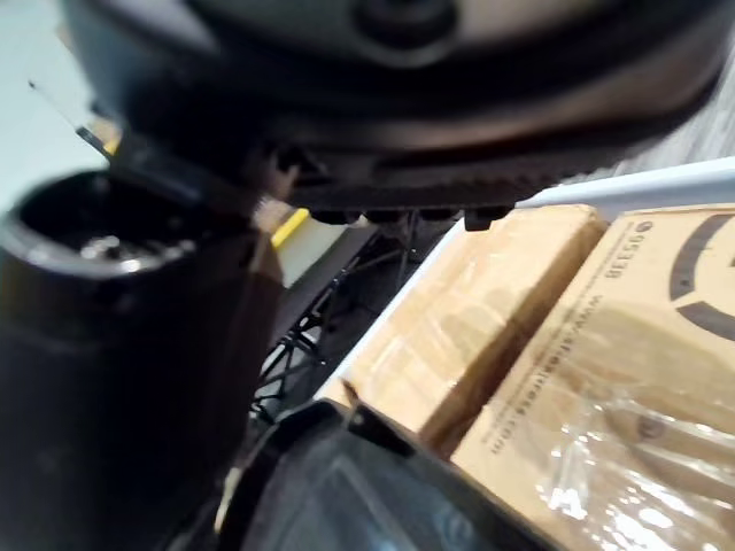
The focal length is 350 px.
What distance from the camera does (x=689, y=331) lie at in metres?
0.14

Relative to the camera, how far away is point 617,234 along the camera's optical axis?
197 millimetres

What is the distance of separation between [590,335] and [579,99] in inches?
6.11

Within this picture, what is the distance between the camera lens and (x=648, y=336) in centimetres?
15.1

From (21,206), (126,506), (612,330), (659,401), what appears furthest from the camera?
(612,330)

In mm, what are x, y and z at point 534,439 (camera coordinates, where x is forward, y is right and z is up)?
(159, 73, -71)

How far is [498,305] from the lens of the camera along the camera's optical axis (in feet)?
0.75

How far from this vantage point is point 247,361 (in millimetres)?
69

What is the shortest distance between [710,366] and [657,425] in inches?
1.15

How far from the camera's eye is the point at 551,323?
0.632 feet

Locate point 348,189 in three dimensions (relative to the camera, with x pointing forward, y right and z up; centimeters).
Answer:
(6.7, -0.5, 1.8)

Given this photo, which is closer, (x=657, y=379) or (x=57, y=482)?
(x=57, y=482)

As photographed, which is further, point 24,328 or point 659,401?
point 659,401

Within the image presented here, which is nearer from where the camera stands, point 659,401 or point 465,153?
point 465,153

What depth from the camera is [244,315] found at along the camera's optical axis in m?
0.06

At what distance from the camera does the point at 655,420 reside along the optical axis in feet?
0.43

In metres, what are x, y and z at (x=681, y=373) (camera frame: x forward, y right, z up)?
(0.133, 0.118, -0.035)

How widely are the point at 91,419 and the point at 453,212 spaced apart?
0.299 ft

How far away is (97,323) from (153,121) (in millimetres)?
29

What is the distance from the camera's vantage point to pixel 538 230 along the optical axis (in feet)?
0.80

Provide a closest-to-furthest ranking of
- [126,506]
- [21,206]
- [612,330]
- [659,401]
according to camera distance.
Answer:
[21,206] → [126,506] → [659,401] → [612,330]

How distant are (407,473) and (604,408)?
87 mm
